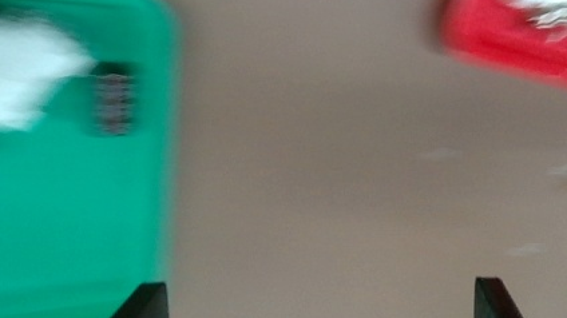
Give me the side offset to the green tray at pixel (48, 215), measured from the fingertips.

Estimate: 24.9 cm to the left.

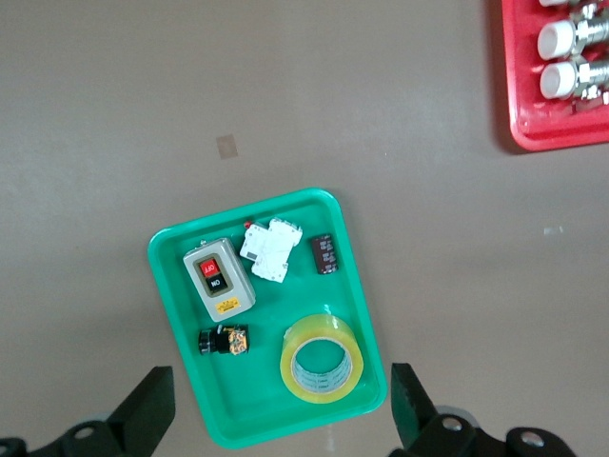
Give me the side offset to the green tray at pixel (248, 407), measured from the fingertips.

Estimate: 7.8 cm to the left.

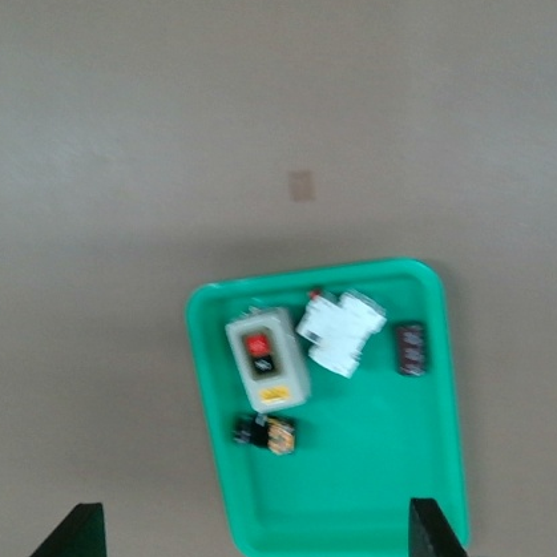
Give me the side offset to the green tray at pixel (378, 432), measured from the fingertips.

Estimate: 10.2 cm to the right.

